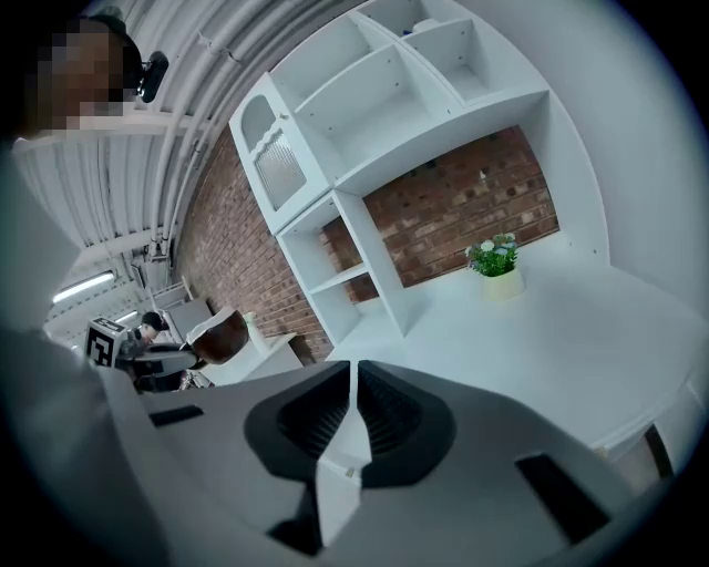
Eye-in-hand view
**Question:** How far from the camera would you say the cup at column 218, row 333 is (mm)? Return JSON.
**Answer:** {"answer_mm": 197}

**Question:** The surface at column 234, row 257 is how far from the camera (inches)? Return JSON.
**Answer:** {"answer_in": 51.2}

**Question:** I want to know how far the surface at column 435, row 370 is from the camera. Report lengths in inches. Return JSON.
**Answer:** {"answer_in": 13.5}

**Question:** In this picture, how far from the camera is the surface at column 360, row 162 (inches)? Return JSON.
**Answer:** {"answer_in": 24.0}

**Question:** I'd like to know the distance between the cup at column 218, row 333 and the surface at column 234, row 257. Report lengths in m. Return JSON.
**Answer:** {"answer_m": 1.429}

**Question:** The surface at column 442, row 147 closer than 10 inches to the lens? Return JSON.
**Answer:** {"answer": false}

